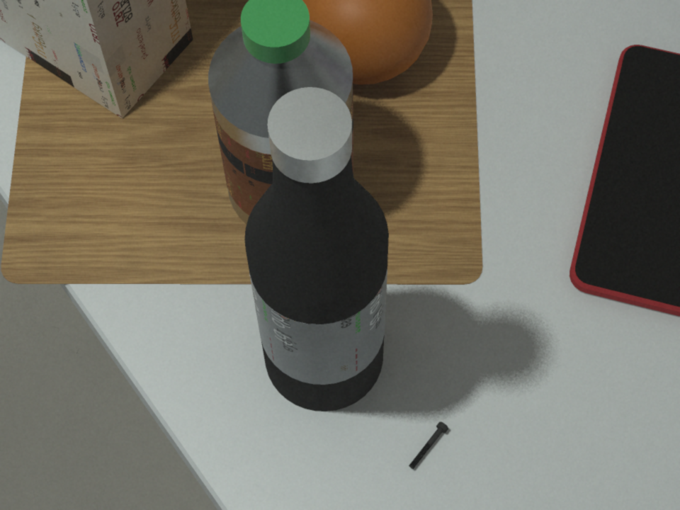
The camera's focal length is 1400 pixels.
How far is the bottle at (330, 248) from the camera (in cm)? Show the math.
Real size ≈ 5.9 cm
Endpoints: (245, 246), (388, 251)
Size in pixels = sqrt((388 - 245)^2 + (251 - 246)^2) = 143 px
Distance = focal length * real size / size in pixels = 1400 * 5.9 / 143 = 57.8 cm
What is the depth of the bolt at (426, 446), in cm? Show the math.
Real size ≈ 2.7 cm
Endpoints: (410, 467), (444, 424)
Size in pixels = sqrt((444 - 410)^2 + (467 - 424)^2) = 55 px
Distance = focal length * real size / size in pixels = 1400 * 2.7 / 55 = 68.7 cm
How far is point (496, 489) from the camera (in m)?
0.675
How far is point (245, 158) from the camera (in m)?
0.663
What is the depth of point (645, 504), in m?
0.672
